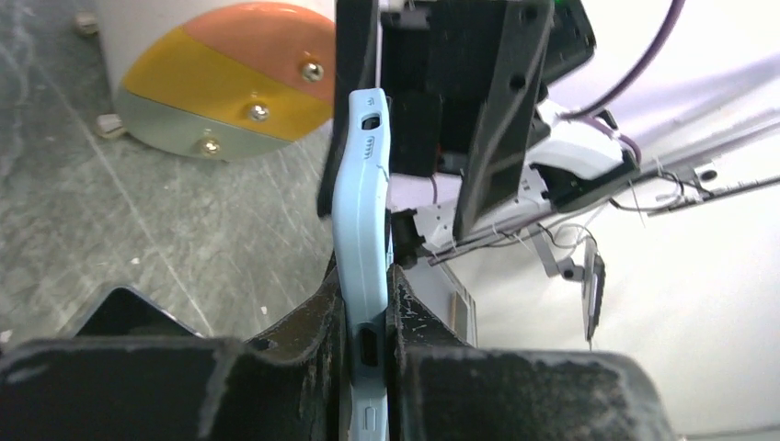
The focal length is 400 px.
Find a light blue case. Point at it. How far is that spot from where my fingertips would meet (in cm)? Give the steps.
Where the fingertips would meet: at (372, 269), depth ≈ 14.9 cm
Light blue case: at (364, 259), depth ≈ 8.9 cm
Ahead = object depth − fingertip depth = 8.9 − 14.9 = -6.0 cm
Right of the fingertips ≈ 0.1 cm
Down from the fingertips ≈ -0.9 cm
Distance = √(ahead² + right² + down²) = √((-6.0)² + 0.1² + (-0.9)²) = 6.1 cm
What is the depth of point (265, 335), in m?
0.081
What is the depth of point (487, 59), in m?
0.208
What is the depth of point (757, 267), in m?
1.161
